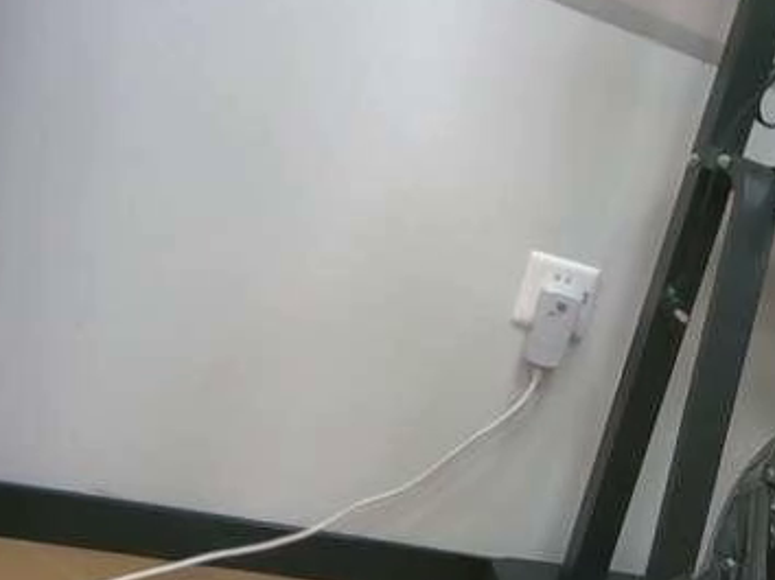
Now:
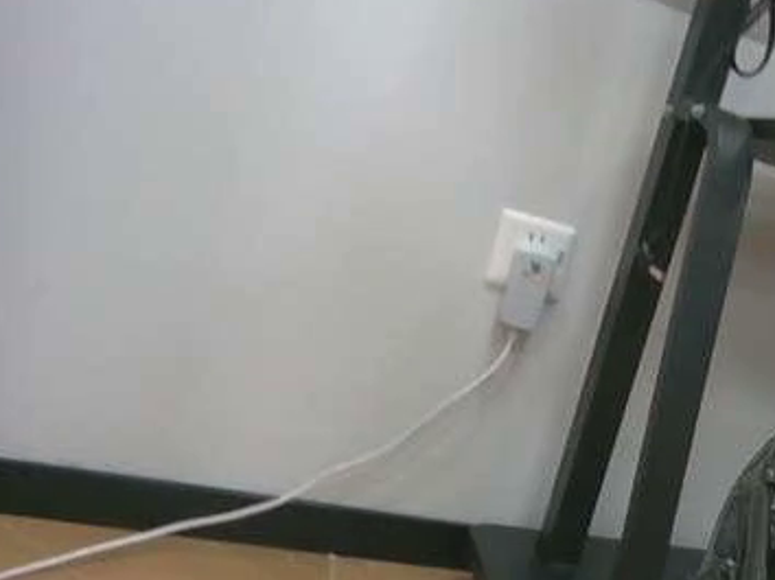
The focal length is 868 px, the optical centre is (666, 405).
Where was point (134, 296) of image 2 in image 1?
[174, 332]
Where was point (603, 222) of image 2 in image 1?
[627, 264]
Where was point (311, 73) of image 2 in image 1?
[351, 120]
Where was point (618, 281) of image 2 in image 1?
[642, 322]
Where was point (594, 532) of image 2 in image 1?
[615, 567]
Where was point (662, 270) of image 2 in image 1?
[686, 312]
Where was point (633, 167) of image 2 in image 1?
[658, 211]
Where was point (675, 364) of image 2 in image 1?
[700, 405]
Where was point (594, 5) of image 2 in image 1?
[622, 57]
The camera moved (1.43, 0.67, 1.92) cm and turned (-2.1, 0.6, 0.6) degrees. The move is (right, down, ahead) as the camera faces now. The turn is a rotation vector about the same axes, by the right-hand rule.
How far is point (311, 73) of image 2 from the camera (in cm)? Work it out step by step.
Same point in image 1: (351, 120)
Lens distortion: small
Without the rotation = (351, 120) rotated by (2.1, -0.6, -0.6) degrees = (333, 87)
Shift in x = 333 - 311 = 22 px
Pixels from centre = 333 - 666 = -333 px
Depth = (focal length * move right - pixels from centre * move ahead) / shift = (868 * 1.43 - (-333) * 1.92) / 22 = (1241.24 - (-639.36)) / 22 = 1880.6 / 22 = 85.5 cm
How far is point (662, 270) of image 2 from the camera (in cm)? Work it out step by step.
Same point in image 1: (686, 312)
Lens distortion: small
Without the rotation = (686, 312) rotated by (2.1, -0.6, -0.6) degrees = (676, 280)
Shift in x = 676 - 662 = 14 px
Pixels from centre = 676 - 666 = 10 px
Depth = (focal length * move right - pixels from centre * move ahead) / shift = (868 * 1.43 - 10 * 1.92) / 14 = (1241.24 - 19.2) / 14 = 1222.04 / 14 = 87.3 cm
